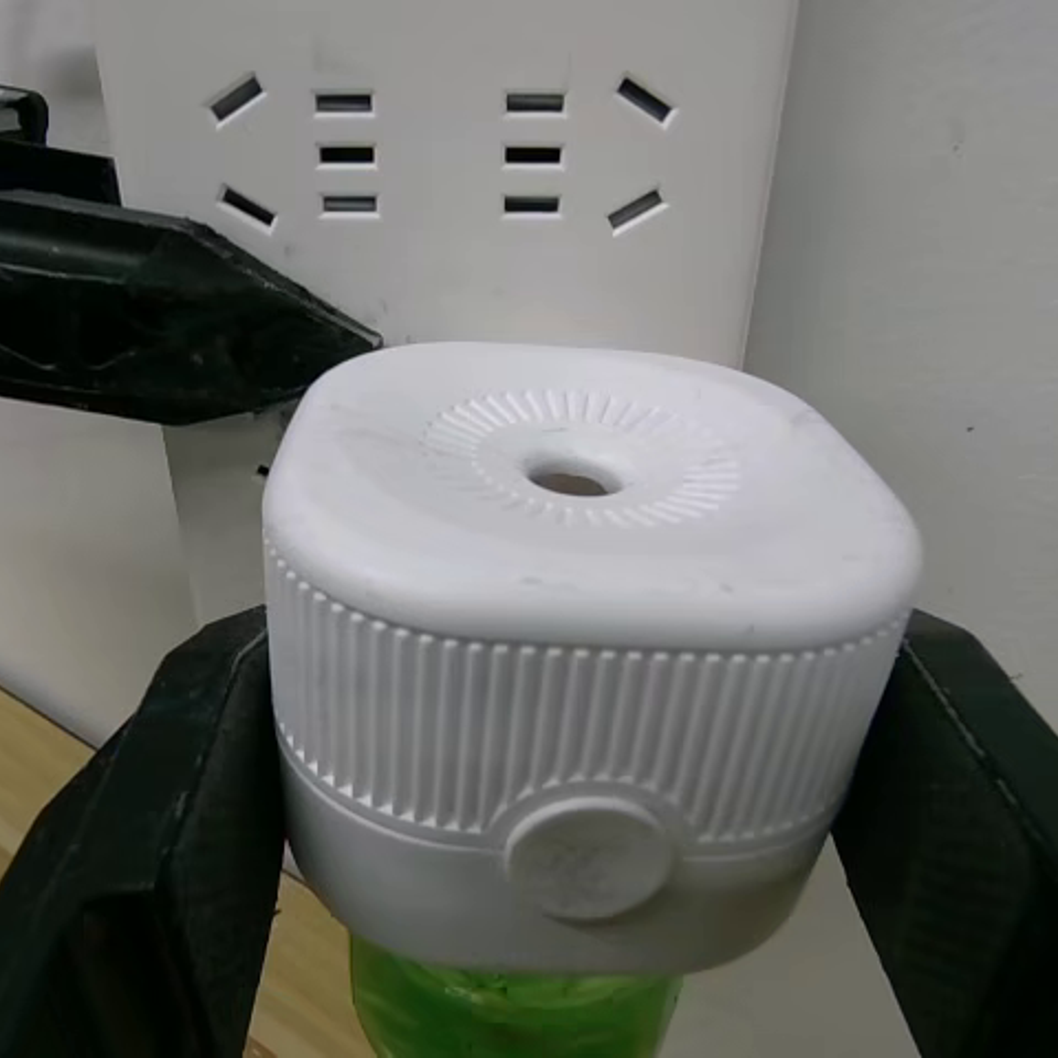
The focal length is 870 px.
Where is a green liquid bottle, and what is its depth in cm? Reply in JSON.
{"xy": [519, 1008], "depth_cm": 8.6}
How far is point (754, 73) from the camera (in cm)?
10.9
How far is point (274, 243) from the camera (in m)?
0.122
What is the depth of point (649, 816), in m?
0.067
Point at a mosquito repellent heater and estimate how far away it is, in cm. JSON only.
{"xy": [587, 664], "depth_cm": 6.1}
